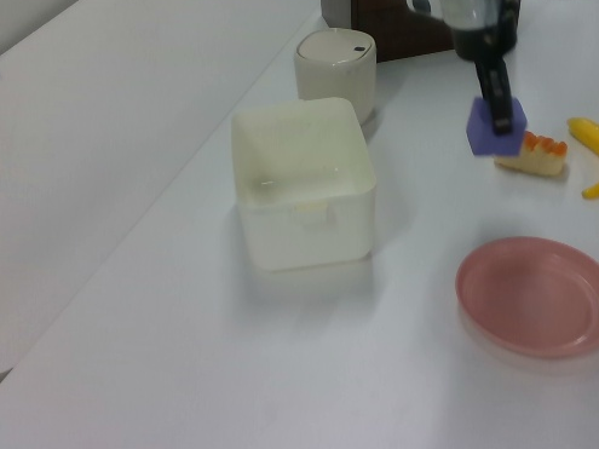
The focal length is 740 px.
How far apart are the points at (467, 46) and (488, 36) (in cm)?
2.7
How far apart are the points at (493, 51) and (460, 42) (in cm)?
4.0
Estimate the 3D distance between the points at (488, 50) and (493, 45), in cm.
0.8
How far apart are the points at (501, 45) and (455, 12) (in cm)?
7.3
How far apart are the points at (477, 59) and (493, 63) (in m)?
0.019
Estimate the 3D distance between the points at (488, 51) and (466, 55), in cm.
2.8
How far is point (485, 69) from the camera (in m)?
0.890
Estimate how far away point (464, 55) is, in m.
0.892
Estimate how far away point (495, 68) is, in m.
0.887
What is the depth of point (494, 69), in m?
0.888
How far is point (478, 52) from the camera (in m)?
0.875
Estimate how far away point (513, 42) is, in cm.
88.1
